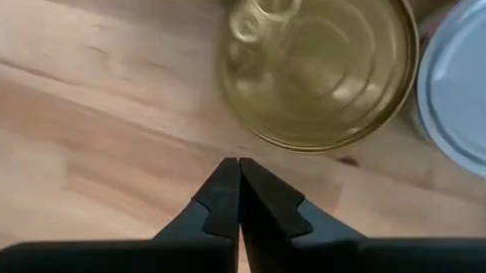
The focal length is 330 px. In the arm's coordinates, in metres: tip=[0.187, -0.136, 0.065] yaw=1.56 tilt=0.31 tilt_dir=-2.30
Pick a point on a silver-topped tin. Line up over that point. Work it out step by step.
Silver-topped tin: pixel (483, 86)
Where the gripper would land: (258, 135)
Gap right in the picture ≈ 0.091 m
Gap up in the picture ≈ 0.027 m
Picture right, in the arm's axes = (cos(yaw), sin(yaw)) = (cos(1.56), sin(1.56)) = (0.011, 1.000)
Picture up, in the arm's axes = (-sin(yaw), cos(yaw)) = (-1.000, 0.011)
Move = gap right × picture right + gap up × picture up = 0.091 × (0.011, 1.000) + 0.027 × (-1.000, 0.011) = (-0.026, 0.091) m
New position = tip + move = (0.187, -0.136) + (-0.026, 0.091) = (0.161, -0.045) m
Distance to move = √((-0.026)² + 0.091²) = 0.095 m
Lined up already (within 0.02 m)? 0.095 ≥ 0.02, so no
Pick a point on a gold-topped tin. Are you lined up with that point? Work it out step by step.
Gold-topped tin: pixel (322, 56)
Where the gripper would land: (258, 135)
Gap right in the picture ≈ 0.029 m
Gap up in the picture ≈ 0.038 m
Picture right, in the arm's axes = (cos(yaw), sin(yaw)) = (cos(1.56), sin(1.56)) = (0.011, 1.000)
Picture up, in the arm's axes = (-sin(yaw), cos(yaw)) = (-1.000, 0.011)
Move = gap right × picture right + gap up × picture up = 0.029 × (0.011, 1.000) + 0.038 × (-1.000, 0.011) = (-0.038, 0.029) m
New position = tip + move = (0.187, -0.136) + (-0.038, 0.029) = (0.149, -0.107) m
Distance to move = √((-0.038)² + 0.029²) = 0.048 m
Lined up (within 0.02 m)? 0.048 ≥ 0.02, so no
